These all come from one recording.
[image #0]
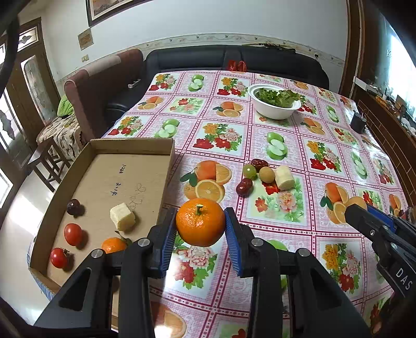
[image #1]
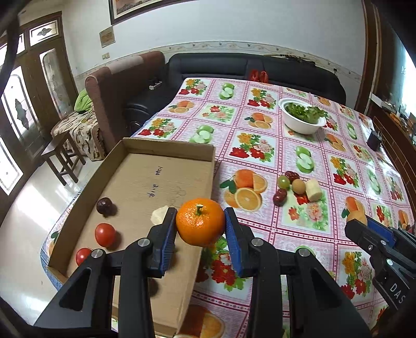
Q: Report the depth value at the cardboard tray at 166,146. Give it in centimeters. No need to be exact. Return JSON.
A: {"value_cm": 31}
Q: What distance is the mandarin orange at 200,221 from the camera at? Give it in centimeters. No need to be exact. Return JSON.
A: {"value_cm": 10}
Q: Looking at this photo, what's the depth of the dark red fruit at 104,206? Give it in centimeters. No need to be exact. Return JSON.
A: {"value_cm": 22}
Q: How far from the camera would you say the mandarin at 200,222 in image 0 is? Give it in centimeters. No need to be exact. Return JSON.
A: {"value_cm": 10}
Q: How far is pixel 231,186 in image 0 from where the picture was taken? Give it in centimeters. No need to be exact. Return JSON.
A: {"value_cm": 25}
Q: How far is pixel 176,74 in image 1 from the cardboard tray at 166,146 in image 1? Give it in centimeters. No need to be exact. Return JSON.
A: {"value_cm": 145}
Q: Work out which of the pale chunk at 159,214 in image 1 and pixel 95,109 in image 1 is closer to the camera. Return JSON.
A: {"value": "pale chunk at 159,214 in image 1"}
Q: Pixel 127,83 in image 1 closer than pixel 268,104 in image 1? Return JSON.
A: {"value": false}
